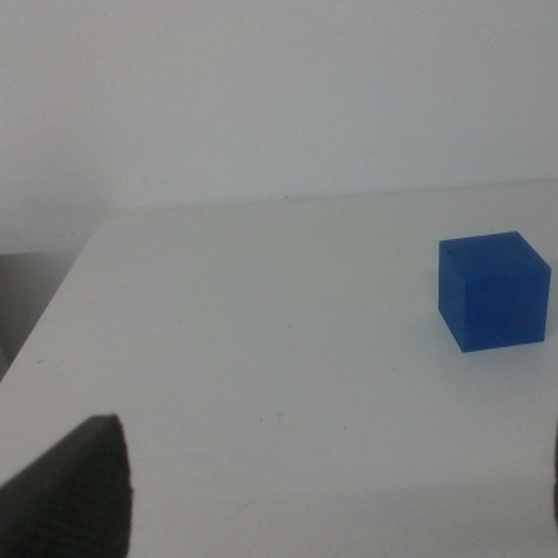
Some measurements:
How much jaw opening does the blue cube @ (495, 290) require?
2.7 inches
Distance of the blue cube @ (495, 290) from the lens?
15.6 inches
